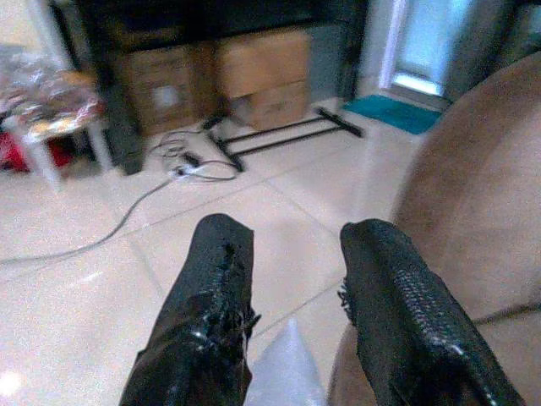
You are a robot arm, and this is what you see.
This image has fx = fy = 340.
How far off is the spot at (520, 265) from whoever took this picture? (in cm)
41.4 centimetres
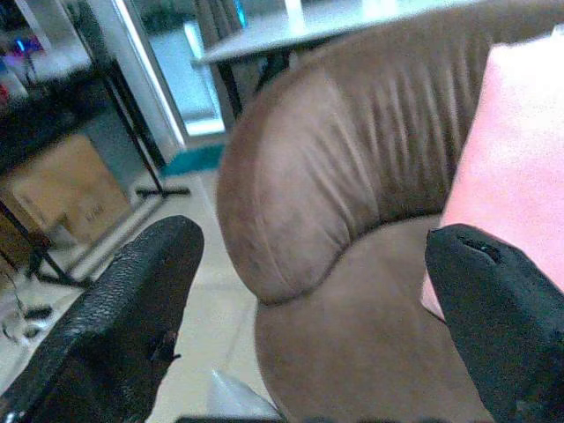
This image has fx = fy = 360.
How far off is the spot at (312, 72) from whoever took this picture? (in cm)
69.3 centimetres
